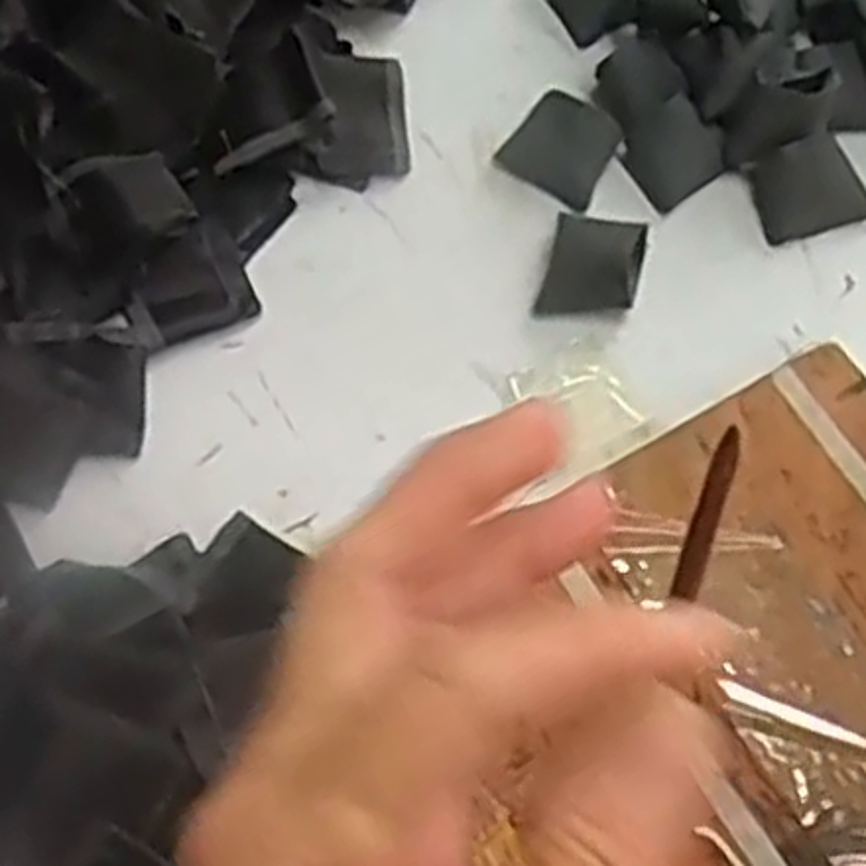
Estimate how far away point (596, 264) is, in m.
0.485
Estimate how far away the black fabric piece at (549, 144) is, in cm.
51.4
